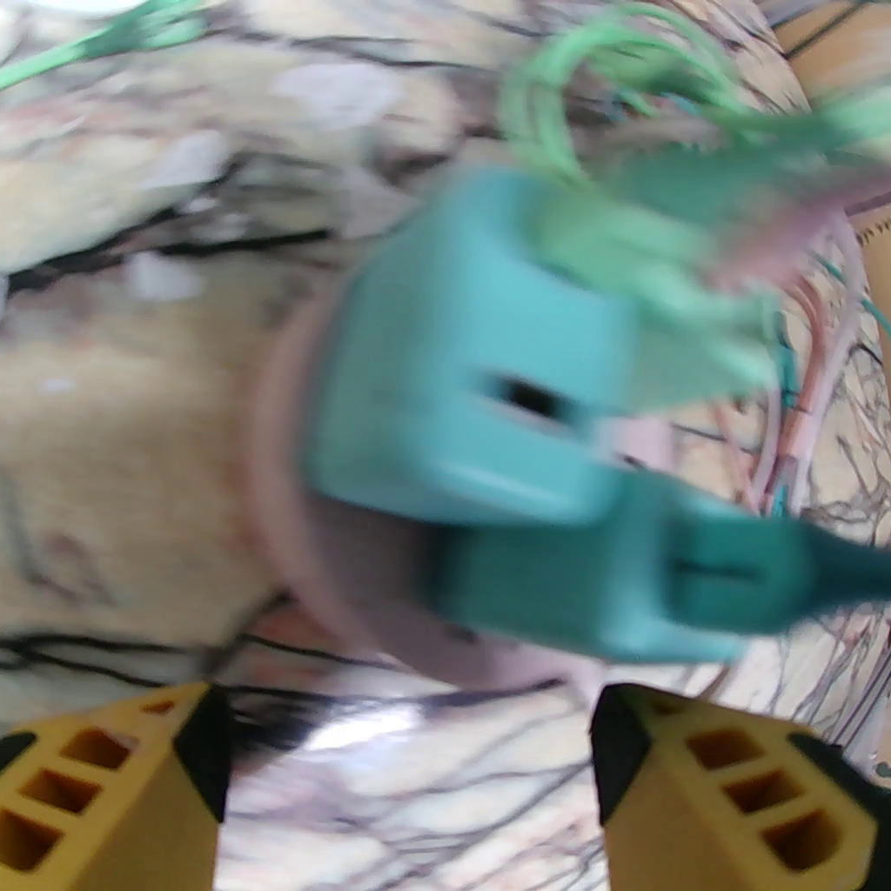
1. Is the teal plug located at 465,391 less than 2 in away from the gripper tips or not?
(a) No
(b) Yes
a
